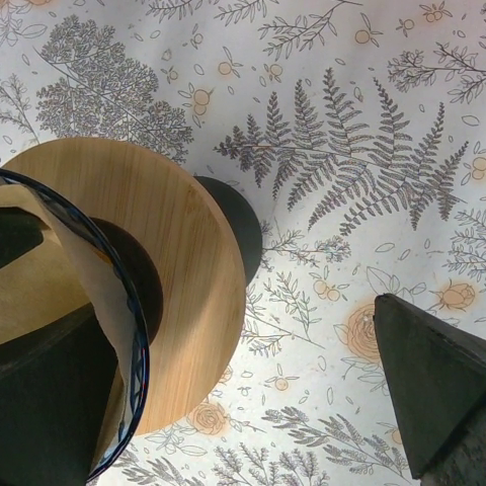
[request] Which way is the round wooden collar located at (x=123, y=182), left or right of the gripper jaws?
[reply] Left
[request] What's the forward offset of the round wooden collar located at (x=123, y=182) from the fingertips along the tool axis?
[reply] 1.5 inches
